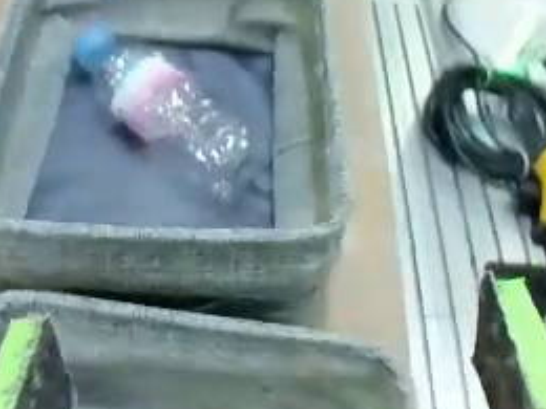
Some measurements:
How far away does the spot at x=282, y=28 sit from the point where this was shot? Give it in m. 0.611 m
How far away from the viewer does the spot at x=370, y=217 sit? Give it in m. 0.540 m
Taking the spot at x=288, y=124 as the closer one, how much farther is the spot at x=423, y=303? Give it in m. 0.122 m
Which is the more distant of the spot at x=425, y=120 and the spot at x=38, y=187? the spot at x=425, y=120
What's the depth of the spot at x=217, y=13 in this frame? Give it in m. 0.606 m
